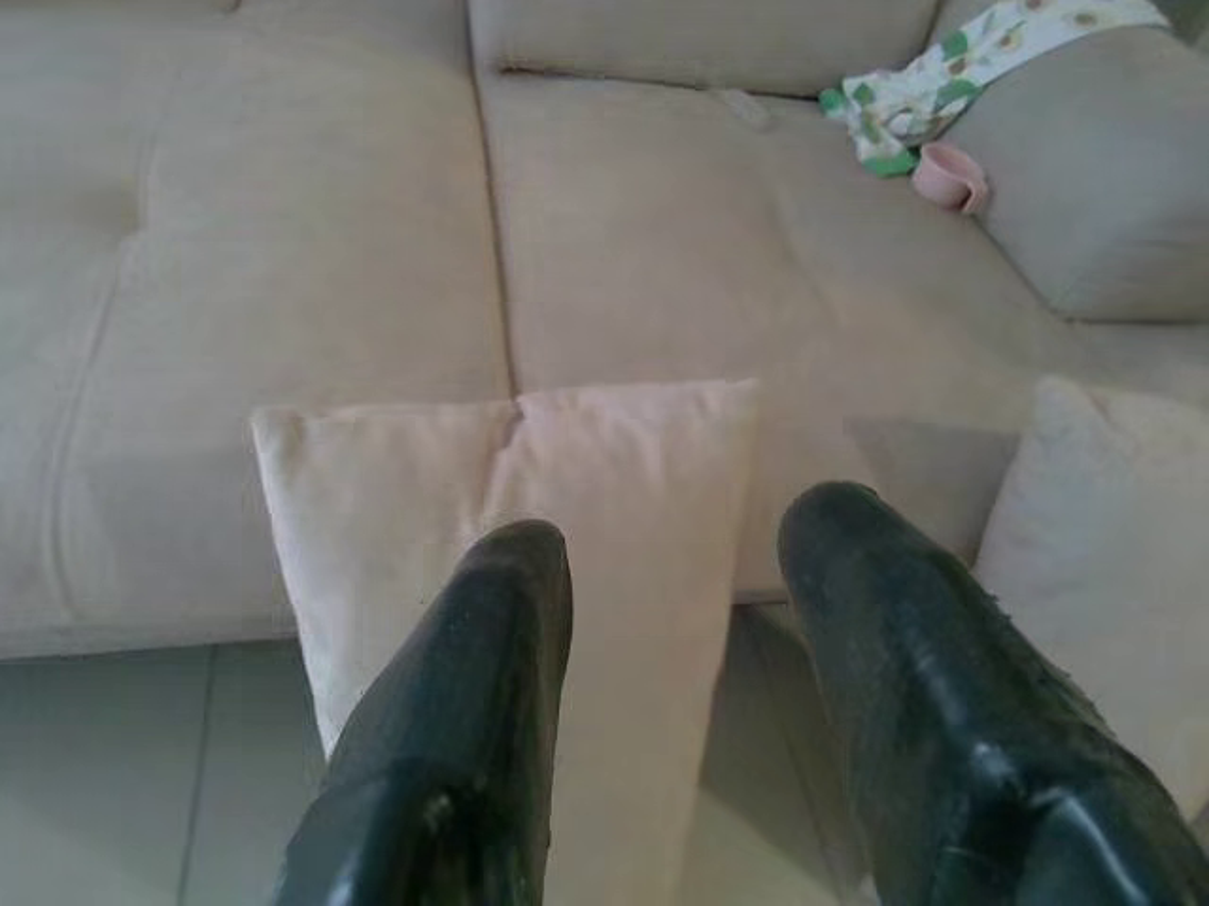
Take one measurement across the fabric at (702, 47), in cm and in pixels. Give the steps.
Real size ~ 55.8 cm
Endpoints: (476, 47), (920, 47)
Size in pixels = 920 - 476 = 444 px
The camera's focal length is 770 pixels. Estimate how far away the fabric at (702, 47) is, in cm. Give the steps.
Distance = focal length * real size / size in pixels = 770 * 55.8 / 444 = 96.8 cm
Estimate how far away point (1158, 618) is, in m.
0.542
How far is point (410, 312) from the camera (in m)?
0.626
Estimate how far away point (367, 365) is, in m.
0.578
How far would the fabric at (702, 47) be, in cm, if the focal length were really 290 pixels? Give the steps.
Distance = focal length * real size / size in pixels = 290 * 55.8 / 444 = 36.4 cm
